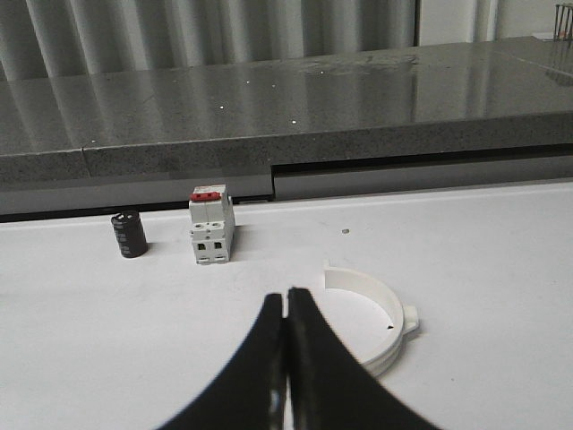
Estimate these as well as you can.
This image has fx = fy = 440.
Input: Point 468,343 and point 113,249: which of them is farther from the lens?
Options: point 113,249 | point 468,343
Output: point 113,249
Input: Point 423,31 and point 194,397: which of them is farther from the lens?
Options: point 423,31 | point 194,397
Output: point 423,31
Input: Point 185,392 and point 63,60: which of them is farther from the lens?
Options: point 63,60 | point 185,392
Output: point 63,60
